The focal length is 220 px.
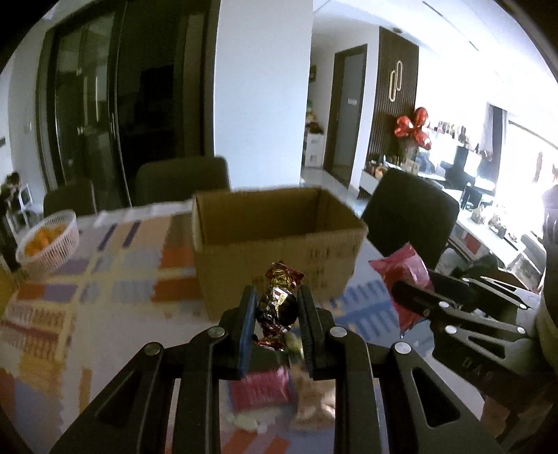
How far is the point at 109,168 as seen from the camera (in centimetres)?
122.1

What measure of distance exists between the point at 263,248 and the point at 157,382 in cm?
19.4

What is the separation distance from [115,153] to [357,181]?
8.806 feet

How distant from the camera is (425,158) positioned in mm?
2535

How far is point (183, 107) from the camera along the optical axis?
3.925 feet

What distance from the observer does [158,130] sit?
1267 millimetres

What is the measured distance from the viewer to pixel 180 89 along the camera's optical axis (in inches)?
45.38

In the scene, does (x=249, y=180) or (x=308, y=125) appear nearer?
(x=249, y=180)

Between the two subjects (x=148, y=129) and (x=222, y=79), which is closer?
(x=222, y=79)

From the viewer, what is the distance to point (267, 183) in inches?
59.18

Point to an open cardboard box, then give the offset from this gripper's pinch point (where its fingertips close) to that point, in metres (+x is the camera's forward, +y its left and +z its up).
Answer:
[276,241], offset (0.108, 0.000, 0.030)

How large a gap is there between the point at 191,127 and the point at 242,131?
0.39 m

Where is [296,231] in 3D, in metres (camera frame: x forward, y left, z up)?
(0.427, -0.041, 0.011)

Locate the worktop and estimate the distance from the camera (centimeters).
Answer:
(115, 297), 31.5 centimeters

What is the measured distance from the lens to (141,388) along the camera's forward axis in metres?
0.05

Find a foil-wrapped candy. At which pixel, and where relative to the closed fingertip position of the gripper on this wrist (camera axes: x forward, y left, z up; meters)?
(277,304), offset (-0.019, -0.001, -0.002)

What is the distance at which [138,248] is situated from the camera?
44.1cm

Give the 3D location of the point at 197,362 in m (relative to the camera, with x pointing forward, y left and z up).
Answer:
(0.062, 0.027, -0.044)

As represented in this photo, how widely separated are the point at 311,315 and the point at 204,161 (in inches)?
30.21

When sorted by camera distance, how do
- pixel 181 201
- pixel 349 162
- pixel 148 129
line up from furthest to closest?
pixel 349 162 → pixel 148 129 → pixel 181 201
